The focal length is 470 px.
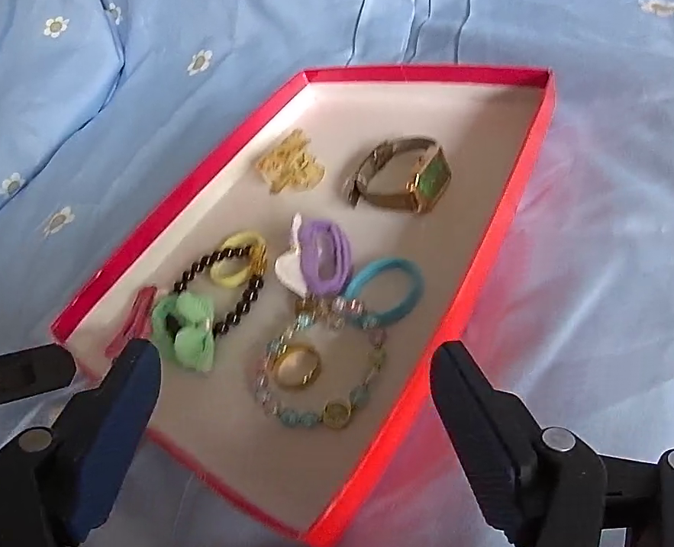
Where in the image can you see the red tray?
(504, 188)

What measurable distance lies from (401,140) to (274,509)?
0.728 ft

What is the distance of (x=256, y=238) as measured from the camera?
277 millimetres

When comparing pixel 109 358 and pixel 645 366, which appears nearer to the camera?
pixel 645 366

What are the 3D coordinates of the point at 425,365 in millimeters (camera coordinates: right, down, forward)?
(31, 33, 162)

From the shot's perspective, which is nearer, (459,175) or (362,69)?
(459,175)

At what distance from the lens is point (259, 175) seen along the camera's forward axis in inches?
13.09

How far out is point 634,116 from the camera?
0.23m

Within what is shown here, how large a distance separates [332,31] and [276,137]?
225mm

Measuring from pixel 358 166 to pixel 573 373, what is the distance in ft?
0.64

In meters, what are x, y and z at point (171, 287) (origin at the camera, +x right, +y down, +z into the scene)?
(-0.102, 0.010, 0.277)

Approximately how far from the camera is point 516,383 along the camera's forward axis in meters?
0.16

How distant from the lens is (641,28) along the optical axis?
280 millimetres

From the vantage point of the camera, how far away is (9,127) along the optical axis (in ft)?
1.92

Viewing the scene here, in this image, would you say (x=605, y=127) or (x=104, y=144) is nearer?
(x=605, y=127)

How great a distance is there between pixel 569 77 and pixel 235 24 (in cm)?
47.6

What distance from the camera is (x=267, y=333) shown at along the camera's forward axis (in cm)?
22.9

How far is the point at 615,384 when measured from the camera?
0.471ft
